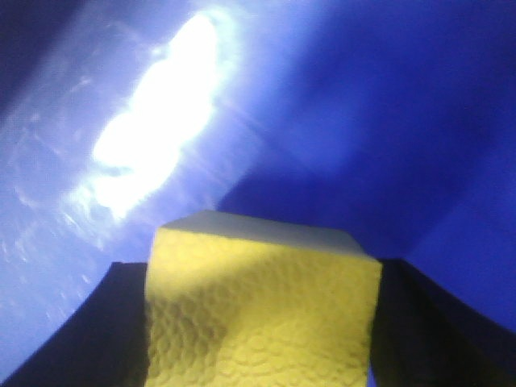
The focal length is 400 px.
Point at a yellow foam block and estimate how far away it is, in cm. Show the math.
Location: (244, 312)
Opposite edges: (148, 306), (369, 335)
Apparent size = √((369 - 148)² + (335 - 306)²) = 223 px
Actual size ≈ 5.0 cm
Distance from the camera = focal length × actual size / apparent size = 400 × 5.0 / 223 = 9.0 cm
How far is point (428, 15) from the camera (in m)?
0.13
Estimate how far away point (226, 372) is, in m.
0.09
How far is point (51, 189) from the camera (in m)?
0.14
